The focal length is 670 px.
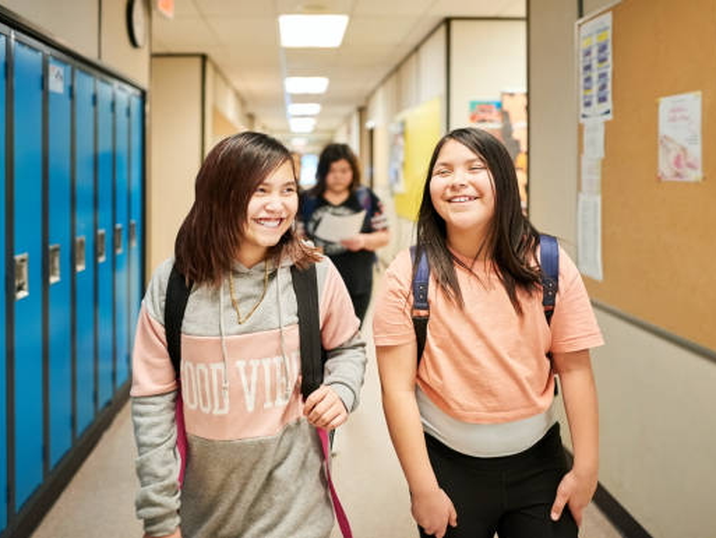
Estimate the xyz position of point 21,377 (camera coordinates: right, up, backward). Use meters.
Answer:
(-1.26, -0.41, -2.54)

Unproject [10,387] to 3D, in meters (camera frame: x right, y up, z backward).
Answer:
(-1.24, -0.42, -2.43)

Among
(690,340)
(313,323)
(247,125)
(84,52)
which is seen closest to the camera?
(313,323)

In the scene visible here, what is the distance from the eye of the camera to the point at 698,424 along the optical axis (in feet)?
6.61

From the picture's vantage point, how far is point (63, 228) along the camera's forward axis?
2.97m

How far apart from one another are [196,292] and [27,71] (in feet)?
5.63

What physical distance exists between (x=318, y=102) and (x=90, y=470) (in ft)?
35.1

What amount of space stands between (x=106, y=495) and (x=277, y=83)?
8248 mm

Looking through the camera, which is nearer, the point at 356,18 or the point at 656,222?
the point at 656,222

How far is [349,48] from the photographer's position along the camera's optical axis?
24.9 ft

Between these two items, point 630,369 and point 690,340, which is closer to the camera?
point 690,340

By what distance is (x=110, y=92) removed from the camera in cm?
367

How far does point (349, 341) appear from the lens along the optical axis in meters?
1.40

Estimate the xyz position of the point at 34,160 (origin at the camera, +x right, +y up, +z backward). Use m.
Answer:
(-1.24, 0.42, -2.59)

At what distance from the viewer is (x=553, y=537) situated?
1.32 meters

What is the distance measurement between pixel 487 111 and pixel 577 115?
3.34 metres

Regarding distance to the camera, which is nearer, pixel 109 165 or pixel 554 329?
pixel 554 329

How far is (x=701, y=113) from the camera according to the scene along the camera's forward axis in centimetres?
194

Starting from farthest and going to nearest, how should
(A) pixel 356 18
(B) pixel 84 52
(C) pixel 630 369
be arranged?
(A) pixel 356 18, (B) pixel 84 52, (C) pixel 630 369

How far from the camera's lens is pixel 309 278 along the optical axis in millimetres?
1341

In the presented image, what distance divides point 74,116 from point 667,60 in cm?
245

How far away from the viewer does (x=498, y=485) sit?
4.39 ft

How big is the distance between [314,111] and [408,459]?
13777 millimetres
